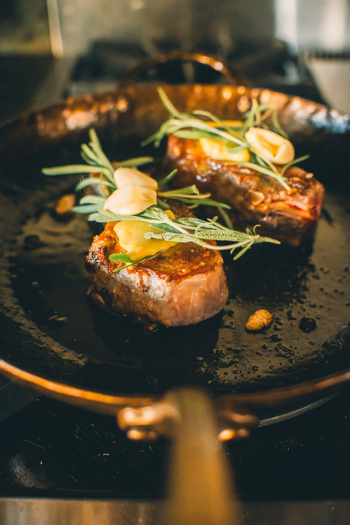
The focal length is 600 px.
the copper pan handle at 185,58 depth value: 43.0 cm
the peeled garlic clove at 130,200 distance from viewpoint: 29.7 cm
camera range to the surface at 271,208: 33.6 cm
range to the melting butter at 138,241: 28.4 cm
